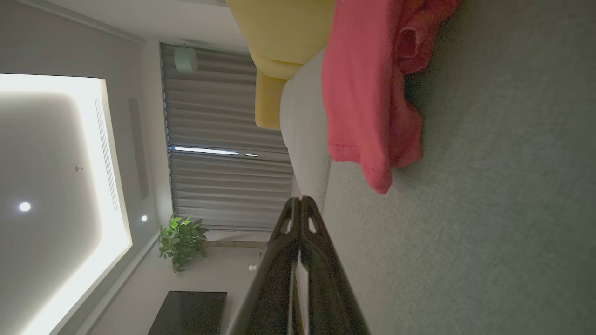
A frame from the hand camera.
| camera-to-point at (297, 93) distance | 113 centimeters |
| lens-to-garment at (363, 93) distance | 16 centimeters |
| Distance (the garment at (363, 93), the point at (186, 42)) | 364 centimeters |
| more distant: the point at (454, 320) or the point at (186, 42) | the point at (186, 42) |
